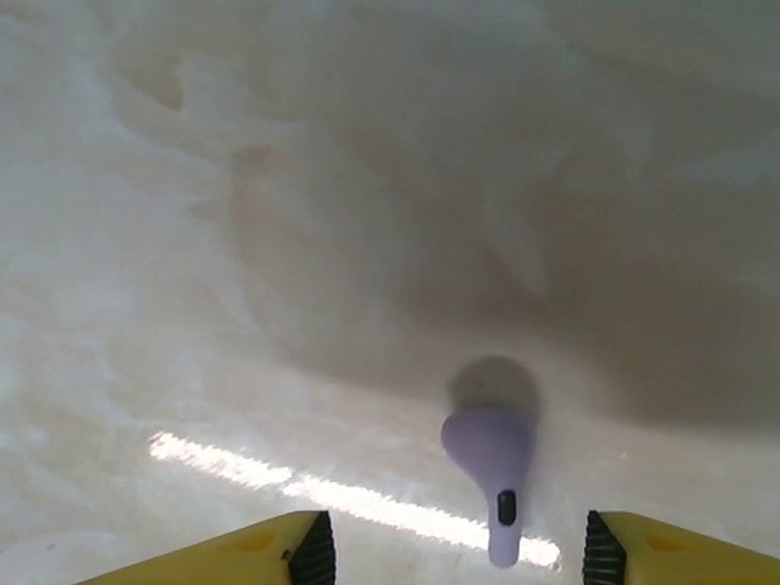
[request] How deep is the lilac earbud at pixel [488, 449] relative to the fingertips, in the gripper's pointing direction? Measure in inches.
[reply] 0.5
